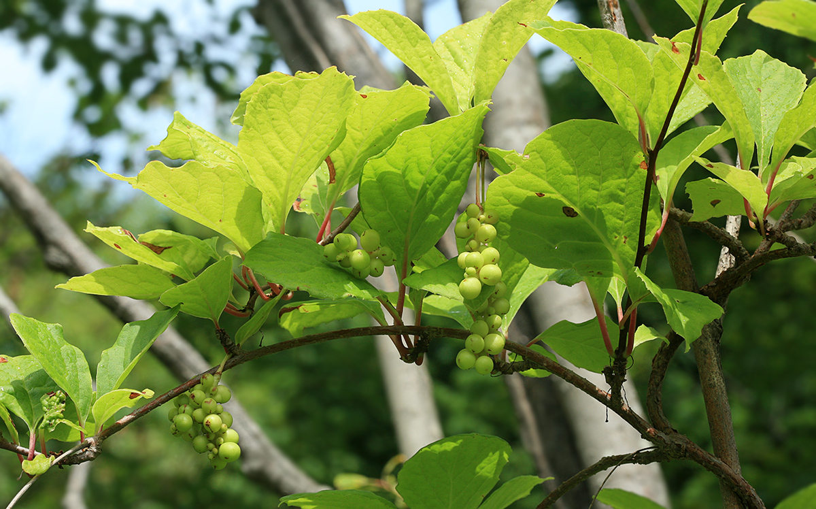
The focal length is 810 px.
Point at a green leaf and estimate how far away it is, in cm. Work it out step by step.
Position in the image: (419, 184)
Opposite edges: (383, 244), (480, 105)
Span in pixels = √((480 − 383)² + (244 − 105)²) = 169 px
Actual span ≈ 6.2 cm
Depth = focal length × actual span / span in pixels = 810 × 6.2 / 169 = 29.7 cm
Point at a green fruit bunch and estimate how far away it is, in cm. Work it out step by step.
Position in the image: (473, 285)
Opposite edges: (474, 203), (485, 373)
Span in pixels = √((485 − 474)² + (373 − 203)²) = 170 px
Actual span ≈ 6.2 cm
Depth = focal length × actual span / span in pixels = 810 × 6.2 / 170 = 29.5 cm
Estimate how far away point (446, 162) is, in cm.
29.4
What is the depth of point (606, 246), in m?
0.295
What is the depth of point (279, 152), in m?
0.300
